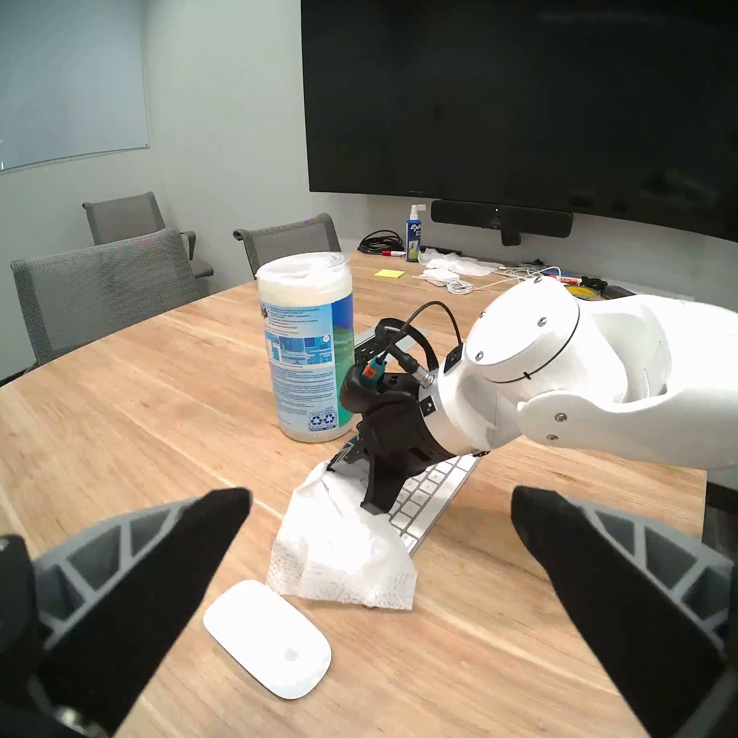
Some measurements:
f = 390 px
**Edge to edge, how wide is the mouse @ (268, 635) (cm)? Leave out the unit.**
5.7

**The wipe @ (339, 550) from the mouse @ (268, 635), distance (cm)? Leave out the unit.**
9.3

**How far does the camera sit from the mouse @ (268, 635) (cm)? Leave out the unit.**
28.1

